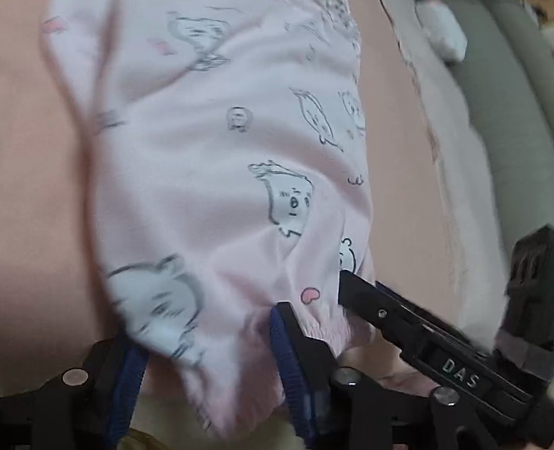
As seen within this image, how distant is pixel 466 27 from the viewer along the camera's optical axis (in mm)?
1066

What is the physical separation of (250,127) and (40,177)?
0.318ft

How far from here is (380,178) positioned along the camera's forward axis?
30.9cm

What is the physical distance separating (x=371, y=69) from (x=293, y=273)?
0.347 metres

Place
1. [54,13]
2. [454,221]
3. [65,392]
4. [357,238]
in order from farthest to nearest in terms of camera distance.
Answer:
[454,221]
[357,238]
[54,13]
[65,392]

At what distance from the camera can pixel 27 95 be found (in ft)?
0.272

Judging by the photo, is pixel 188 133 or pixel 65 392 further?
pixel 188 133

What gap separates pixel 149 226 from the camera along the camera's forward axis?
0.353 ft

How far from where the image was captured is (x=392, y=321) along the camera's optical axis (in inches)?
7.02

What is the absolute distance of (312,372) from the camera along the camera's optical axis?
8.5 cm

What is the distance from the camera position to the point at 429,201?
0.476 meters

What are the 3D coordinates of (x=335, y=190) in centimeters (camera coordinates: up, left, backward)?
(1.9, -3.3, -19.1)

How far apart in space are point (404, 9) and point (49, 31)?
1135mm

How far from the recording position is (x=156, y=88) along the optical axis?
12.8cm

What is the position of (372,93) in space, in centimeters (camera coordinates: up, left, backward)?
(14.6, -11.4, -36.3)

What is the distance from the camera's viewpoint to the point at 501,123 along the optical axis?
0.947 meters

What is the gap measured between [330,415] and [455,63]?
52.46 inches

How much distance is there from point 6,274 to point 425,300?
1.308 feet

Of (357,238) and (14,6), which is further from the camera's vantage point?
(357,238)

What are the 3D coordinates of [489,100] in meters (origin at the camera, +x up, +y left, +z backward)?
(0.413, -0.759, -0.978)

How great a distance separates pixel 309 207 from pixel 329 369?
0.093 metres

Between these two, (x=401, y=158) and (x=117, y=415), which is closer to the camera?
(x=117, y=415)

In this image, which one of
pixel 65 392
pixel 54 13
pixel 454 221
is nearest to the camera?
pixel 65 392
